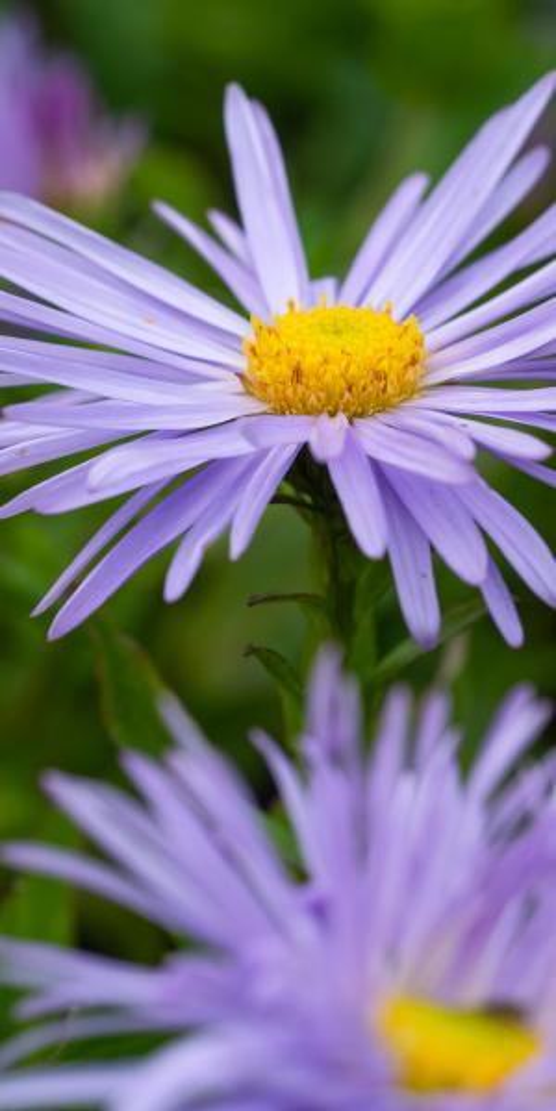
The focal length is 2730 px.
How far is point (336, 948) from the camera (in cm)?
13.7
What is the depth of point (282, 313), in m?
0.207
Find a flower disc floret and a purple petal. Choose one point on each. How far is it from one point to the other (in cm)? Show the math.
Flower disc floret: pixel (334, 362), depth ≈ 19.4 cm
Purple petal: pixel (264, 204), depth ≈ 20.9 cm
Difference across the image ≈ 1.4 cm
Depth difference = 20.9 − 19.4 = 1.5 cm
Straight-line distance = √(difference across the image² + depth difference²) = √(1.4² + 1.5²) = 2.1 cm
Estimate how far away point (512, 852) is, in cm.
14.1
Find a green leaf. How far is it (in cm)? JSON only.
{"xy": [130, 693], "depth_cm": 19.4}
